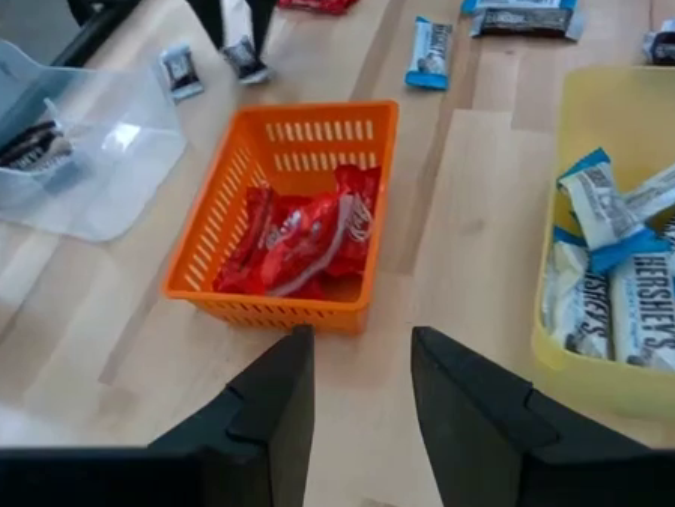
Query: Ignoring left-right and up-down, how far ahead of the fingers along the approach axis is the orange basket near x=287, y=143?
Result: Estimated 25.8 centimeters.
Query: Relative to my fingertips, how far to the side is the orange basket?
Result: Just about 3.4 centimeters to the left.
Query: In the gripper's own coordinates, how far up or down is the orange basket from its approach axis?
Result: You need 1.6 centimeters up.
